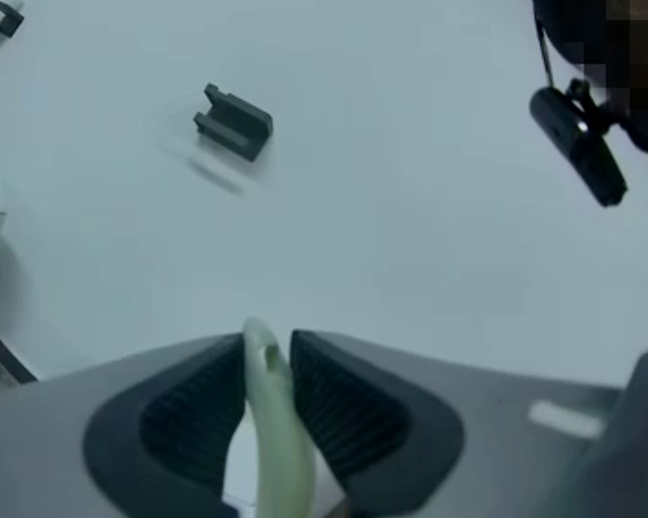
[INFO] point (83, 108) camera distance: 51.3 cm
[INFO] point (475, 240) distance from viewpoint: 71.7 cm
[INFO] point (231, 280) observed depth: 63.8 cm
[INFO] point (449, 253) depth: 70.9 cm
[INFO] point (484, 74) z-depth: 67.9 cm
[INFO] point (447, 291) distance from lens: 71.9 cm
